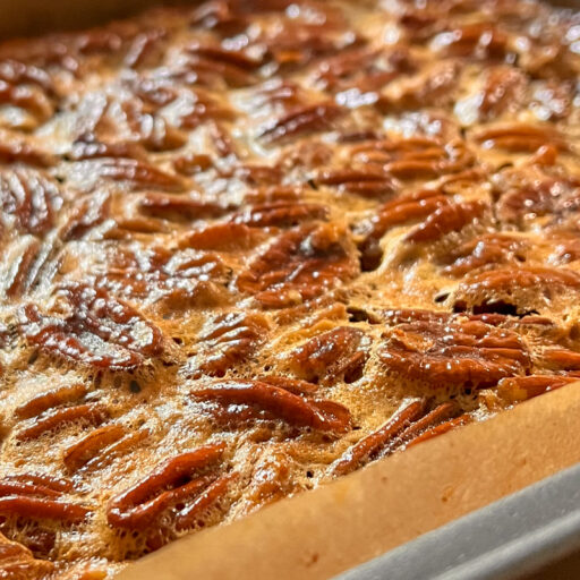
Query: If you stretched a string from the pecan half at (93, 330) straight to the chopped pecan piece at (272, 404), how long would it be? Tell me briefly.
Result: Roughly 3.8 centimeters in a straight line.
Query: Tell me how far into the scene the chopped pecan piece at (272, 404) sits, measured from the camera. Tell me briefly.
Result: It's 21.6 centimeters away.
Query: Figure out the length of the pecan half at (93, 330). Tell me briefly.
Result: It comes to about 2.7 centimeters.
